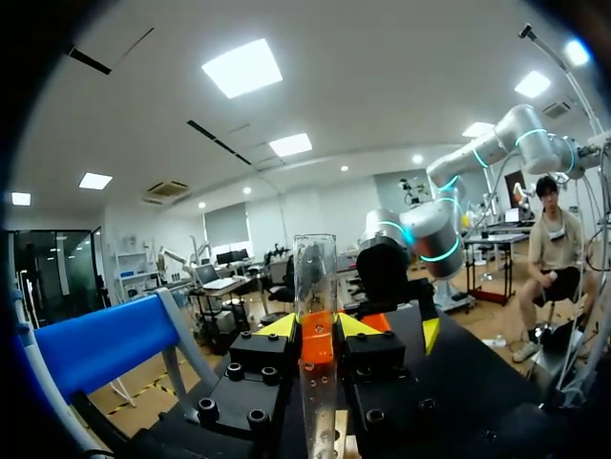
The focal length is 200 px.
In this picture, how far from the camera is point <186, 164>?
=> Looks like 265.2 cm.
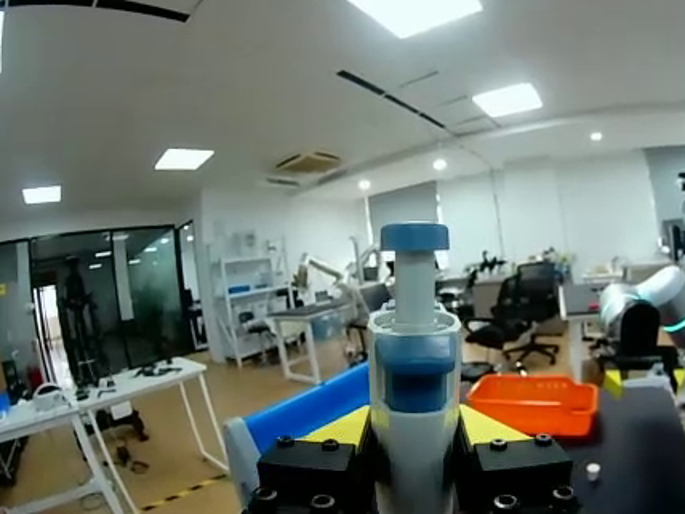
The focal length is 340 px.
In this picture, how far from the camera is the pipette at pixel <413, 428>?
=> Looks like 7.4 cm.
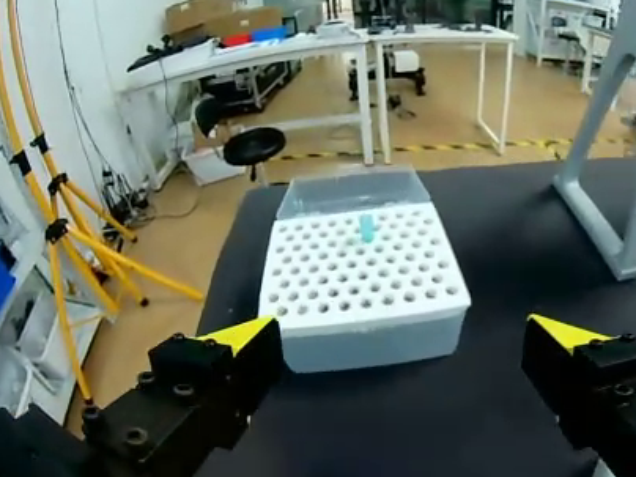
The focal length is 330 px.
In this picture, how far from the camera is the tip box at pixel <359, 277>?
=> Looks like 21.6 cm.
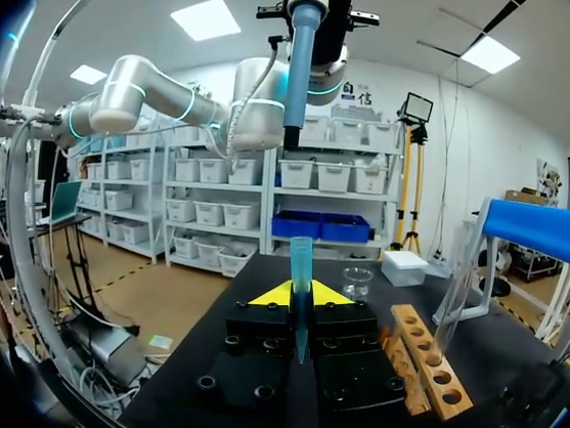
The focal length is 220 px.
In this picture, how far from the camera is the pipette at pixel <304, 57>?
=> Looks like 8.8 cm.
